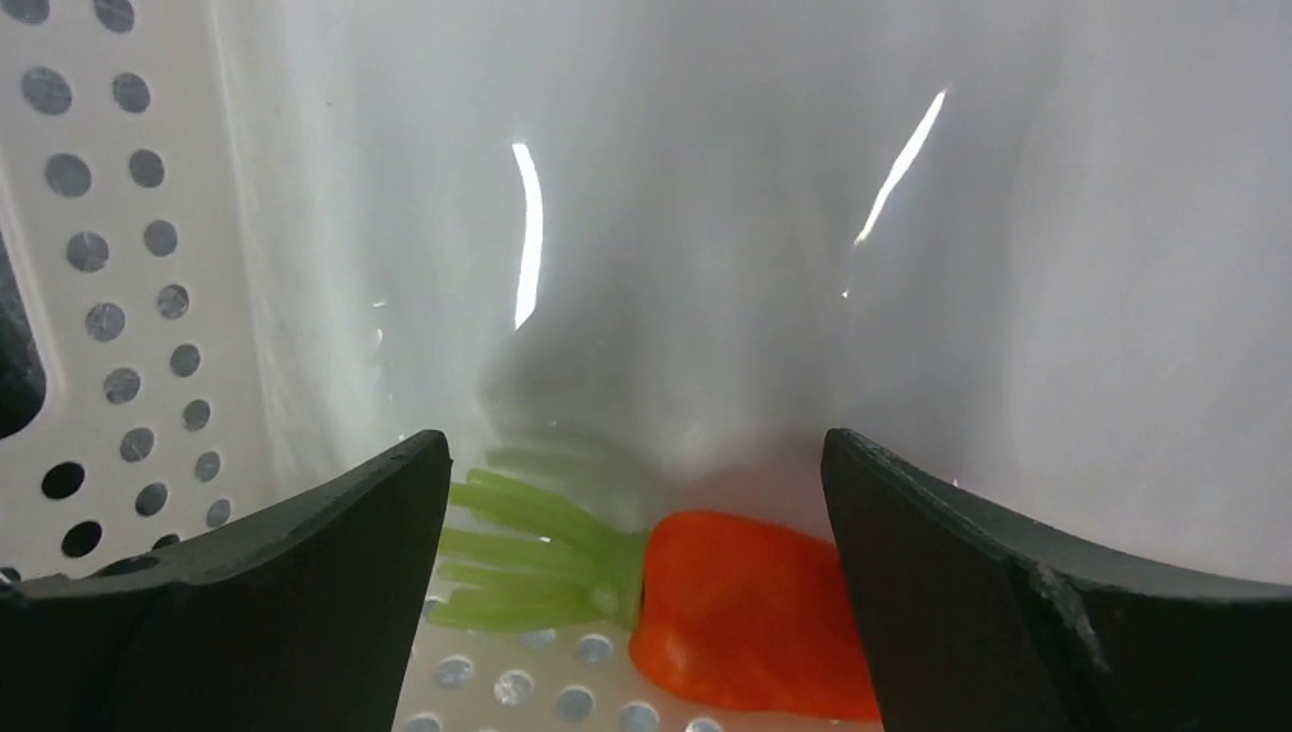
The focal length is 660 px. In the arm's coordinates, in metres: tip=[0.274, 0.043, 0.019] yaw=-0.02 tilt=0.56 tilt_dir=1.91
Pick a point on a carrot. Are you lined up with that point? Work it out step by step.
Carrot: pixel (724, 590)
Where the gripper would land: (644, 425)
Offset right in the picture ≈ 0.022 m
Offset up in the picture ≈ -0.025 m
Picture right, in the arm's axes = (cos(yaw), sin(yaw)) = (cos(-0.02), sin(-0.02)) = (1.000, -0.020)
Picture up, in the arm's axes = (-sin(yaw), cos(yaw)) = (0.020, 1.000)
Move = offset right × picture right + offset up × picture up = 0.022 × (1.000, -0.020) + (-0.025) × (0.020, 1.000) = (0.021, -0.025) m
Target = tip + move = (0.274, 0.043) + (0.021, -0.025) = (0.295, 0.018) m
Length of the move = √(0.021² + (-0.025)²) = 0.033 m
Lined up (within 0.02 m)? 0.033 ≥ 0.02, so no
